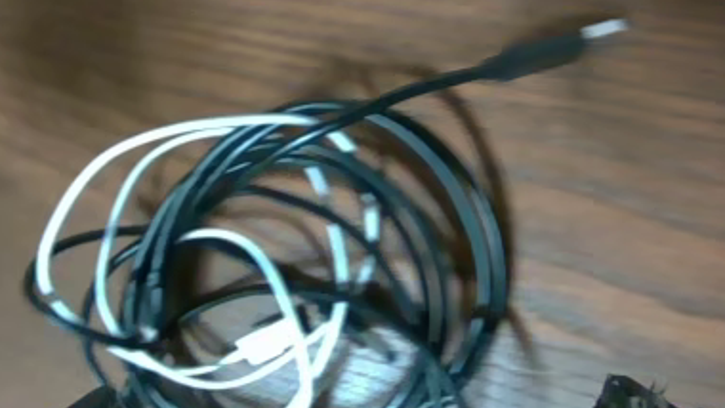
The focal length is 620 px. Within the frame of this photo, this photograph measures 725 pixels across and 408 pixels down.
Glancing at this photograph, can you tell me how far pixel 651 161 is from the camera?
206mm

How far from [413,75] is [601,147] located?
7.1 cm

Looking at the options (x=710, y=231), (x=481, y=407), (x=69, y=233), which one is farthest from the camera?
(x=69, y=233)

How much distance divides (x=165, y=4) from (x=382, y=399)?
0.19 meters

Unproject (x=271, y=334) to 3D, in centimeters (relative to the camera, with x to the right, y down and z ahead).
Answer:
(-3.6, 5.2, 24.5)

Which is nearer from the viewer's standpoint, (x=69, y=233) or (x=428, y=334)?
(x=428, y=334)

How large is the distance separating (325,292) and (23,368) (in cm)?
16.9

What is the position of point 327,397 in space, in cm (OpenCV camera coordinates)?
(-1.4, 7.7, 24.3)

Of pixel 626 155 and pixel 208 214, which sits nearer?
pixel 626 155

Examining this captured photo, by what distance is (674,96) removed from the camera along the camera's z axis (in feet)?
0.67

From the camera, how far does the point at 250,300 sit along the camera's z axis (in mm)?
254

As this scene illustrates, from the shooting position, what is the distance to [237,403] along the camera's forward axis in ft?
0.84

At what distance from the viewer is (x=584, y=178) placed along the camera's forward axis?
21.3 cm

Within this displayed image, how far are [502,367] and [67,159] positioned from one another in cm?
21.3

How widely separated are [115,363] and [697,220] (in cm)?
24.2

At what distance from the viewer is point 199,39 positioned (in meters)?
0.26

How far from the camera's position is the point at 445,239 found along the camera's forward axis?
0.747 ft

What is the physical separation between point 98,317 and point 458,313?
0.17m

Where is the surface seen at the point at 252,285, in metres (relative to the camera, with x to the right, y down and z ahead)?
(-0.044, 0.033, 0.248)

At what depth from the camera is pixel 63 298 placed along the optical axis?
285 millimetres

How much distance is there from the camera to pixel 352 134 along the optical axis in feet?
0.78

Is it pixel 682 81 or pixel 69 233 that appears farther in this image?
pixel 69 233

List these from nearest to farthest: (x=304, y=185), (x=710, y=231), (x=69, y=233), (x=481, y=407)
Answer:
1. (x=710, y=231)
2. (x=481, y=407)
3. (x=304, y=185)
4. (x=69, y=233)
